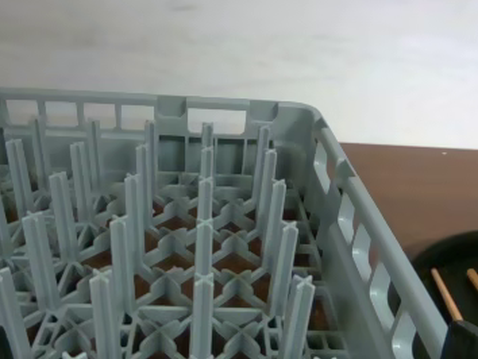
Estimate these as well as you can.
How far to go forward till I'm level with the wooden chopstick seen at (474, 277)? roughly 23.6 centimeters
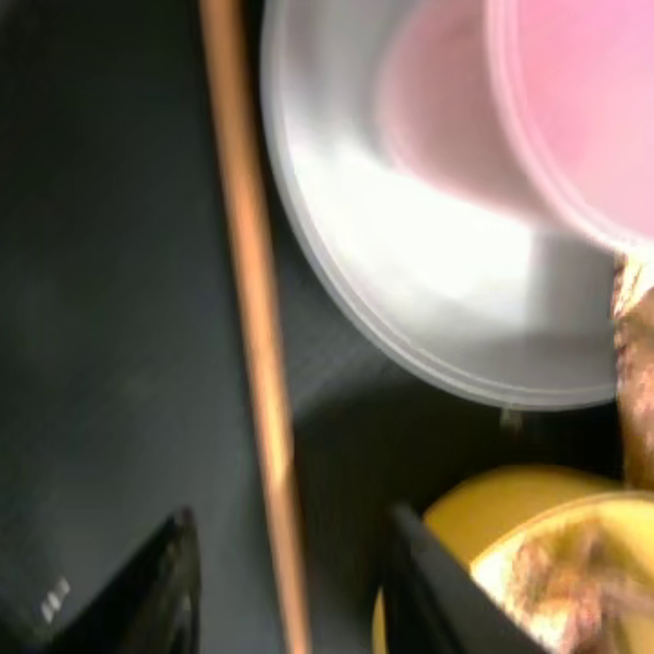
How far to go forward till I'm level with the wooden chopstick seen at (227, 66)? roughly 10.5 centimeters
